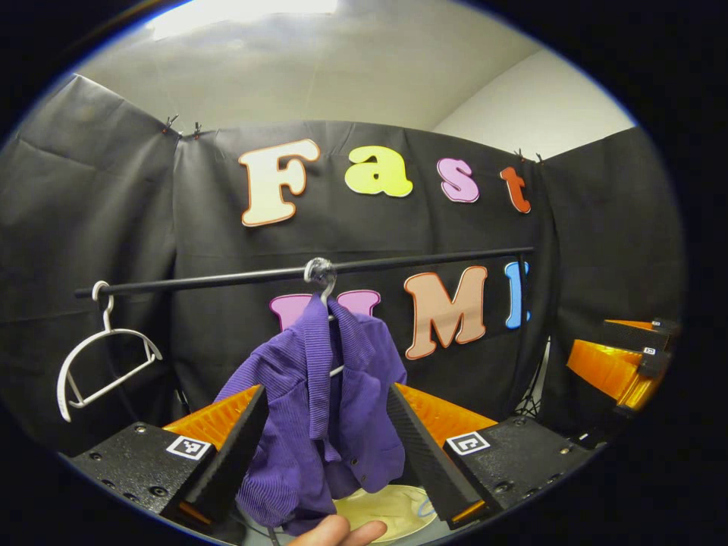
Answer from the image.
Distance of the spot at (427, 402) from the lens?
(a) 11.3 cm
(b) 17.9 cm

(a)

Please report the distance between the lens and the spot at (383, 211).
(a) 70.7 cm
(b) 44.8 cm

(a)

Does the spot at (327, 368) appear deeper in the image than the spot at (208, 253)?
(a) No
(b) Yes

(a)

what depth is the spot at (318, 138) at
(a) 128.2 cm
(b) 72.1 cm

(b)

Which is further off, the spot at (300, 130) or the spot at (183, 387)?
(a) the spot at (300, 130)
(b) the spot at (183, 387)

(a)

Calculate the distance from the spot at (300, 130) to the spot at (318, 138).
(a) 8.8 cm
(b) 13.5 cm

(a)

